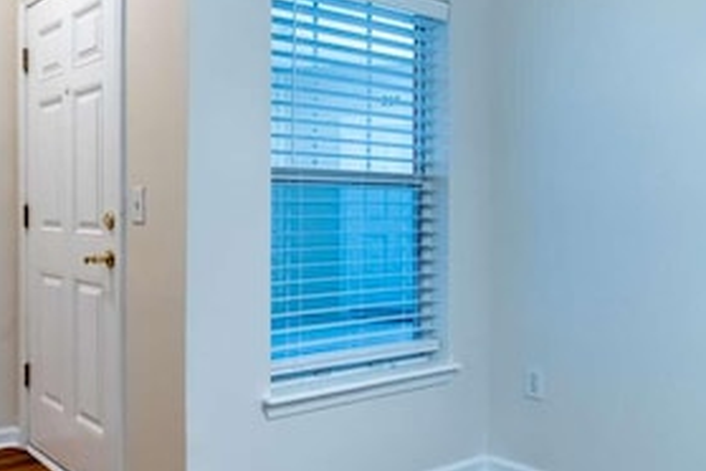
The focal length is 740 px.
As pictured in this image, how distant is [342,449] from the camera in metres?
2.79

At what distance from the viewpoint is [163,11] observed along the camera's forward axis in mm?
2369

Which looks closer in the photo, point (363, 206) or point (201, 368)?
point (201, 368)

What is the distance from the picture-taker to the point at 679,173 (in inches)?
111

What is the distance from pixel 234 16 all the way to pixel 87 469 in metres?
1.85

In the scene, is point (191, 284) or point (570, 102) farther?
point (570, 102)

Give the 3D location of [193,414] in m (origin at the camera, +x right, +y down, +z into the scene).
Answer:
(-0.51, 0.56, 2.34)

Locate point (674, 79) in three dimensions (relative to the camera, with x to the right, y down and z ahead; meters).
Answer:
(1.13, -0.56, 2.83)

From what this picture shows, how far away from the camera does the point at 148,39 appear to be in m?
2.44

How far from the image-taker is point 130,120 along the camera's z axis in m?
2.55

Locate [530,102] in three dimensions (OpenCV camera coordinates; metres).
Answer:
(0.72, -0.56, 3.23)

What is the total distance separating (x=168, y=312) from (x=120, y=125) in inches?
28.0

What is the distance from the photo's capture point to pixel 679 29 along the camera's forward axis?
2814 mm

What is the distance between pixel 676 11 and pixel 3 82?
9.41 feet

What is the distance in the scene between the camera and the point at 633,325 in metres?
2.97

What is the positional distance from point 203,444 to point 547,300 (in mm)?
1569

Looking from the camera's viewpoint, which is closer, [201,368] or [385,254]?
[201,368]

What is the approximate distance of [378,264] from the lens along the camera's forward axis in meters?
3.02

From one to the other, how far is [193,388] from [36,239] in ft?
4.58

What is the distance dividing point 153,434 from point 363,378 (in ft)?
2.69

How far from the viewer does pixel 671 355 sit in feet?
9.44
